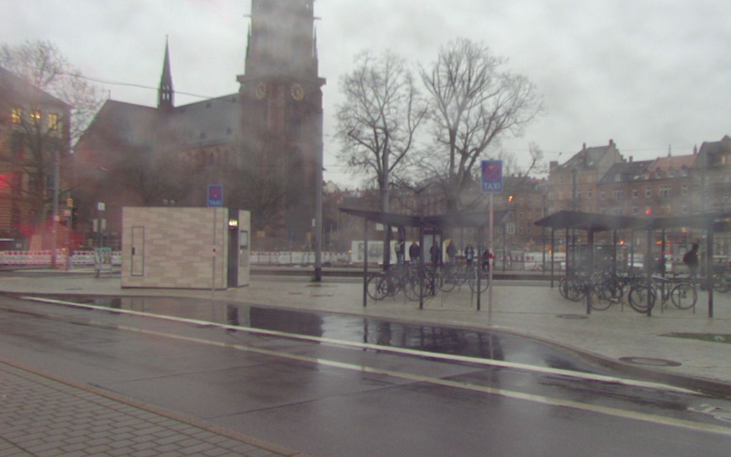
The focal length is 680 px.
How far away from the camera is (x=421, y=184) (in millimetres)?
59534

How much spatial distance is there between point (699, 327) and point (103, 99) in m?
65.9

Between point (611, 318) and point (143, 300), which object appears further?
point (143, 300)

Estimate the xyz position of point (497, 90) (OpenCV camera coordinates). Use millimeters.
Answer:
(12258, -12407, 62293)

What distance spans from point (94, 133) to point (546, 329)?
212ft

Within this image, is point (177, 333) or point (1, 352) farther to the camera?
point (177, 333)

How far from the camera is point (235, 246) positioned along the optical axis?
25.0 metres

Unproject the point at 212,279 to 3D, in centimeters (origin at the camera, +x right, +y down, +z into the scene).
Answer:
(-518, 169, 2358)

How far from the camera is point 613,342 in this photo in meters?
10.8

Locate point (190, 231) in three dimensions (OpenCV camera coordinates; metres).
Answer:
(-5.96, 0.12, 23.76)

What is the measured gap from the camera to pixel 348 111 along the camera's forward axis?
6764 centimetres

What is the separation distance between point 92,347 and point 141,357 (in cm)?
1412

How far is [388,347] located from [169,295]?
7.80 metres

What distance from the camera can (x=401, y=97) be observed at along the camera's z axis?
70694mm

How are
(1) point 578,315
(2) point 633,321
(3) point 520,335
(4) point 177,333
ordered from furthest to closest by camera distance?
(4) point 177,333 > (1) point 578,315 > (2) point 633,321 > (3) point 520,335

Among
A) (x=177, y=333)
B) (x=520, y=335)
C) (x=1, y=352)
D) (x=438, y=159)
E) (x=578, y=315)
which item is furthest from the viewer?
(x=438, y=159)

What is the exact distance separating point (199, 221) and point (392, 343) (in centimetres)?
779

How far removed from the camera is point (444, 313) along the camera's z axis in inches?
653

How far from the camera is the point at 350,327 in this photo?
43.7ft

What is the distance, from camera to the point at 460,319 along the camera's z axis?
14.4 meters

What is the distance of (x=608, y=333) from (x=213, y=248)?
14493 mm

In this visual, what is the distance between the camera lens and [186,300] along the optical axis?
933 inches
